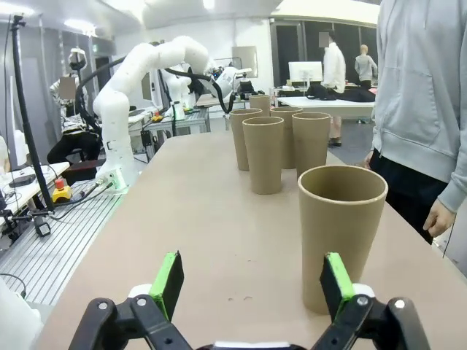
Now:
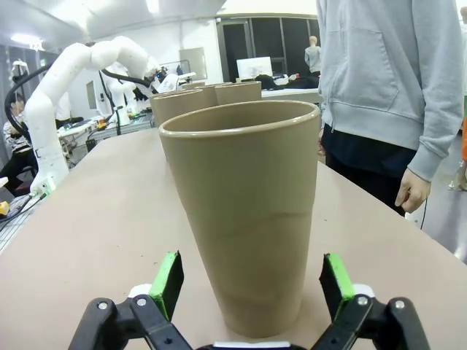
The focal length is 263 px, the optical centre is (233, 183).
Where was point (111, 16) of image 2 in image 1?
[166, 9]
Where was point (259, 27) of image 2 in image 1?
[311, 30]
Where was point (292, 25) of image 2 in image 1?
[344, 31]
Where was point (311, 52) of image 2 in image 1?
[361, 61]
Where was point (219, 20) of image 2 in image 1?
[272, 20]
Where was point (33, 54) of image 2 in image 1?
[86, 39]
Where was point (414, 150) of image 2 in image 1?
[446, 184]
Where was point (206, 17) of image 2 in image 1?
[260, 17]
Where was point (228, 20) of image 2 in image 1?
[281, 20]
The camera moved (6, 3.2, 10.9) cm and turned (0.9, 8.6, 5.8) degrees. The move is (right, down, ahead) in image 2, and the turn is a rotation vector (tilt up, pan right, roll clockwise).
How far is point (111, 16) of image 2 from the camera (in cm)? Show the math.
Match in image 1: (166, 9)
Lens distortion: too large to triangulate
Depth: about 395.1 cm
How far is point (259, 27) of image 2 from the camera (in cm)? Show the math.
Match in image 1: (311, 30)
Lens distortion: too large to triangulate
Depth: about 518.5 cm
